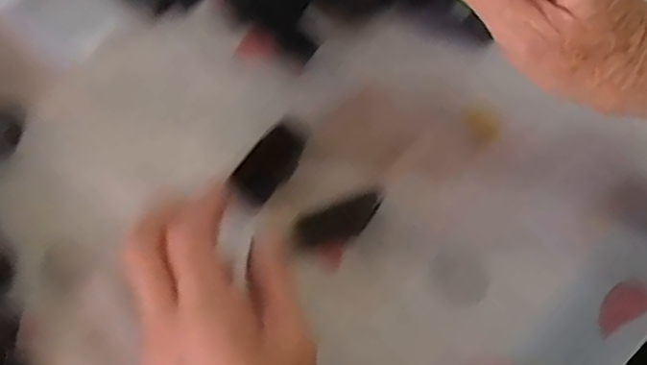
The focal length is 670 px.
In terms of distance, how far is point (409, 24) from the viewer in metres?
0.388

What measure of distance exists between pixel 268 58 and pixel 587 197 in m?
0.196

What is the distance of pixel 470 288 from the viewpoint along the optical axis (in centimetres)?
35.9

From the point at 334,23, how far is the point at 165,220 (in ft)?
0.538

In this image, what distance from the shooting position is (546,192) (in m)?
0.367

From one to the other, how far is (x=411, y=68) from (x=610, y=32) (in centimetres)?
13.3

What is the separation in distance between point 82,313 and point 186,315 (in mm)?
96

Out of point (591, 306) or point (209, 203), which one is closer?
point (209, 203)

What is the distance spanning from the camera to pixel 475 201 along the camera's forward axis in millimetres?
368

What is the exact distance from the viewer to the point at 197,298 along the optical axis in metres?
0.293

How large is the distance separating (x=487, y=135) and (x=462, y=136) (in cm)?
1.4

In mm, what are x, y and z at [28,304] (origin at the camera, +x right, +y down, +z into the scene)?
(-157, 65, 359)

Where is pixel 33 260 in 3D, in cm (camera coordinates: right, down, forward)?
(-15.8, 4.3, 36.7)

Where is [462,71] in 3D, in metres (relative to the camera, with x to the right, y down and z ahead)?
(0.078, -0.063, 0.381)

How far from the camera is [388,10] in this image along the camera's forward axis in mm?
390

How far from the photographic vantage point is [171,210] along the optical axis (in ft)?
0.985

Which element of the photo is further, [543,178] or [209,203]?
[543,178]

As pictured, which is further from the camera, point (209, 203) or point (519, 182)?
point (519, 182)

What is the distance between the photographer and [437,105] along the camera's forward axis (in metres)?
0.379

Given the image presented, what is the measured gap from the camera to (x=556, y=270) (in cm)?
36.0

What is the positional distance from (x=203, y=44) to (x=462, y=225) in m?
0.183
